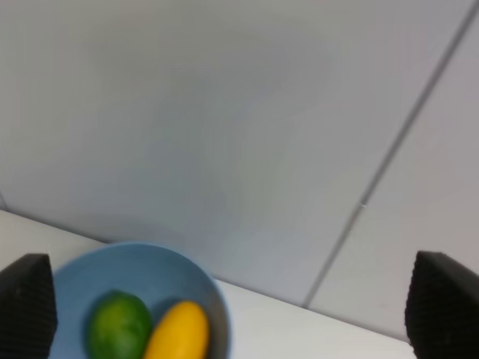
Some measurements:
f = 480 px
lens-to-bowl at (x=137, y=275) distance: 510 millimetres
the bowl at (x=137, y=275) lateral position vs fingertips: 90 millimetres left
